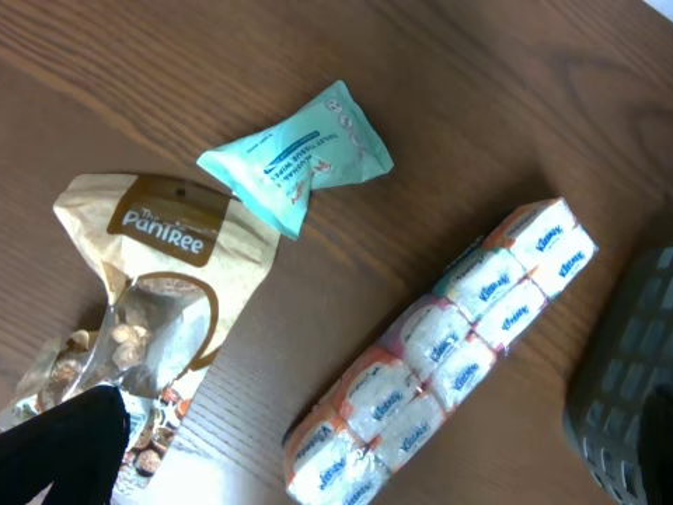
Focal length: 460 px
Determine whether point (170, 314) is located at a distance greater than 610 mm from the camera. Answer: no
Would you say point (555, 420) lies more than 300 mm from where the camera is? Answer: yes
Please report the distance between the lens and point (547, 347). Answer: 391 mm
